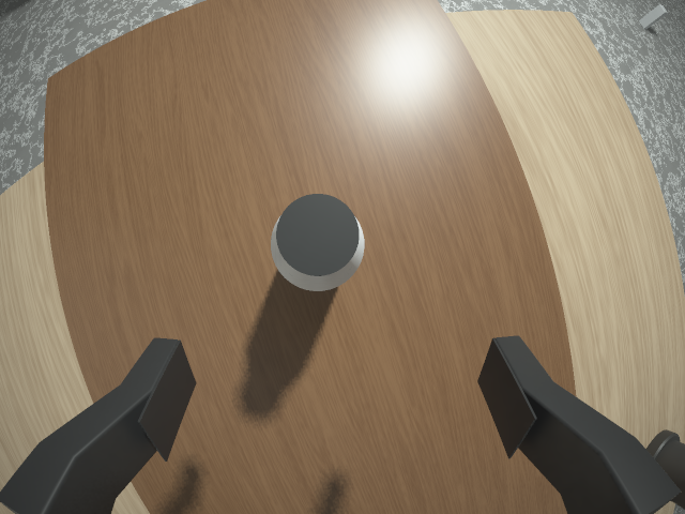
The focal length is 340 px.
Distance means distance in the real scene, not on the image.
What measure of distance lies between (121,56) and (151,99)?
0.075 meters

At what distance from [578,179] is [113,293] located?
417mm

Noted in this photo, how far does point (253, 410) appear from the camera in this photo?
0.736ft

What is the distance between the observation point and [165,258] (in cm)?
22.6

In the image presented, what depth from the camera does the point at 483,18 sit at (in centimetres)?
26.2

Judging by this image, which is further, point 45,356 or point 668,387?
point 668,387

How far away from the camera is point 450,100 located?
25.1 cm

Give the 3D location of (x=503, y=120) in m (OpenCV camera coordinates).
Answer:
(0.141, -0.119, 0.254)

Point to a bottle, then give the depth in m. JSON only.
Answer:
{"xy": [317, 242], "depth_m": 0.120}

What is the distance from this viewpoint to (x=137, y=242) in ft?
0.737

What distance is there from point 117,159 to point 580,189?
16.25 inches

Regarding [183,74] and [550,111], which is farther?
[550,111]

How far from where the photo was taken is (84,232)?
22.1cm

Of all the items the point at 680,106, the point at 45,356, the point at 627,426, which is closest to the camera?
the point at 45,356

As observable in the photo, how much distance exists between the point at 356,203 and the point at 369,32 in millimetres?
160

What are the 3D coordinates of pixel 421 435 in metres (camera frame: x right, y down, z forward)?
(0.061, 0.139, 0.232)

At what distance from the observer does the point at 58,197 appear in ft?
0.722

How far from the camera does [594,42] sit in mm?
1012
